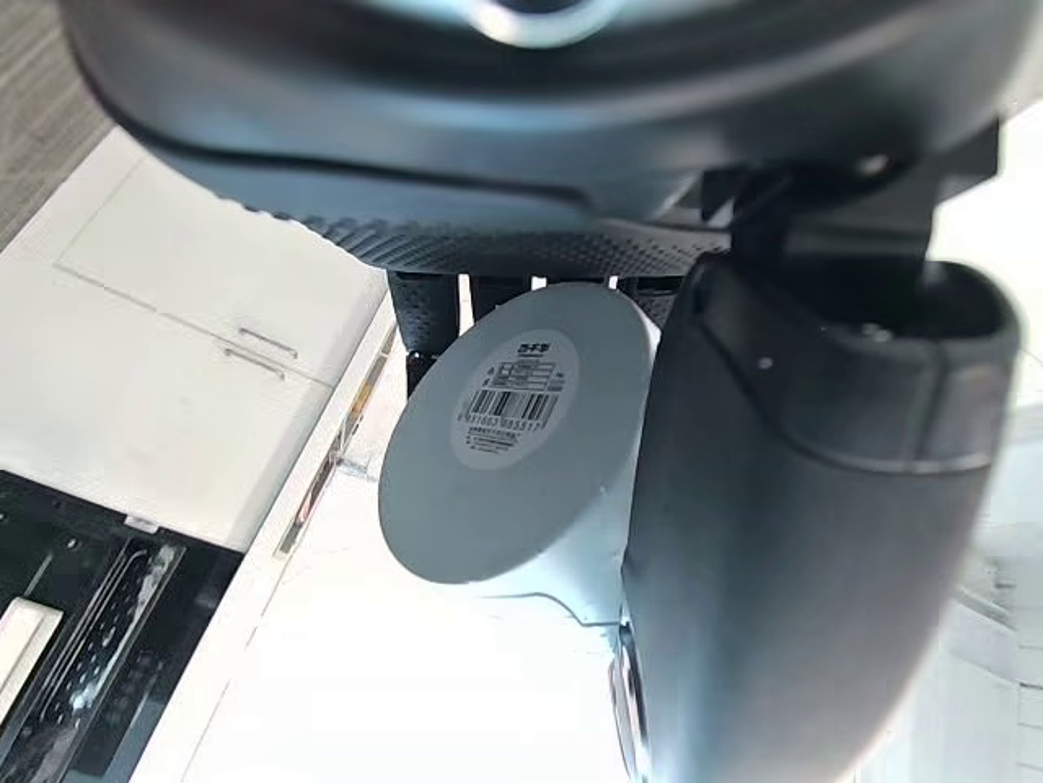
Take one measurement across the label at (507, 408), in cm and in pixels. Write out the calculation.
Actual span ≈ 3.4 cm
Edges: (467, 463), (564, 334)
Span in pixels = √((564 - 467)² + (463 - 334)²) = 161 px
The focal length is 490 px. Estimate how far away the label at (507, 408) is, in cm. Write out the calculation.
Distance = focal length × actual span / span in pixels = 490 × 3.4 / 161 = 10.3 cm
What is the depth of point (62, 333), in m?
1.026
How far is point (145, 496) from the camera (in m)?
1.017
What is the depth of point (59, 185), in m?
1.101
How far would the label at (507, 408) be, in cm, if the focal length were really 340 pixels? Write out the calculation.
Distance = focal length × actual span / span in pixels = 340 × 3.4 / 161 = 7.2 cm
